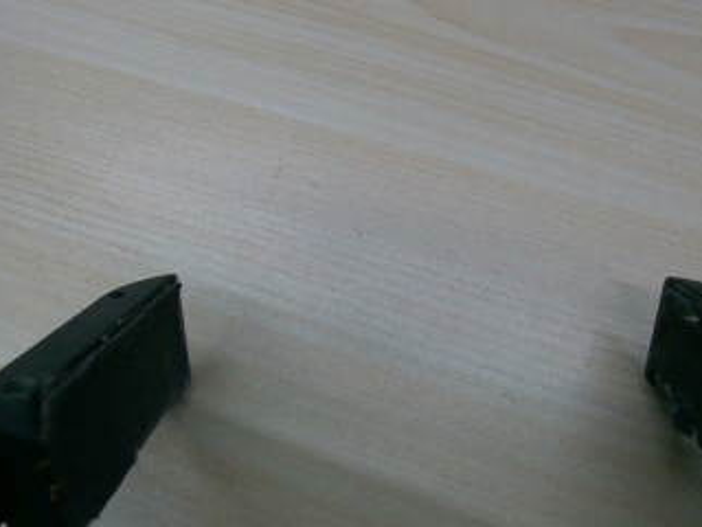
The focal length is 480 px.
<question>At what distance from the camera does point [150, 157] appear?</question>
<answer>roughly 0.126 metres</answer>
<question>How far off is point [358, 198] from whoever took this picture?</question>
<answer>roughly 0.120 metres</answer>
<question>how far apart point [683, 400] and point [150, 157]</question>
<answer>roughly 0.129 metres</answer>
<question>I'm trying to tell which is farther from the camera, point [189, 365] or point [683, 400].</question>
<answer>point [189, 365]</answer>
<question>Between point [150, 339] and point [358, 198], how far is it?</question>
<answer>roughly 0.062 metres</answer>
